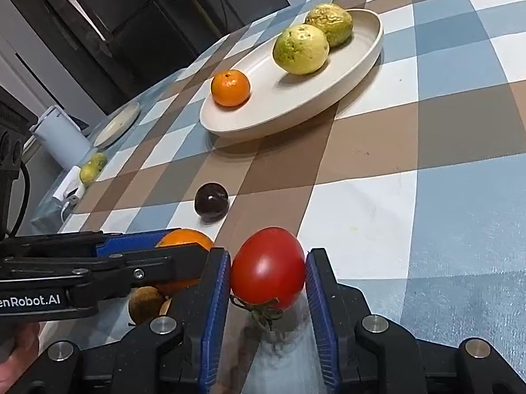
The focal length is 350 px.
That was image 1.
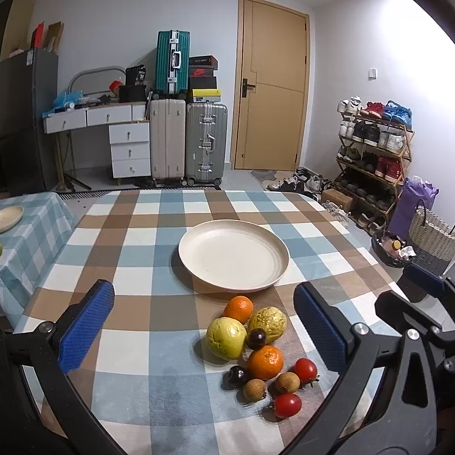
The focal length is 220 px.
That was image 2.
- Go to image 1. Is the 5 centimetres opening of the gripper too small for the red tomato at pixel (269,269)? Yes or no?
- no
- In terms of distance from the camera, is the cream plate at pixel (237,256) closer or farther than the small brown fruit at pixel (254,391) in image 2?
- farther
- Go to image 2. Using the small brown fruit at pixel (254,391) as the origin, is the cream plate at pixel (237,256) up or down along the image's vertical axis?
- up
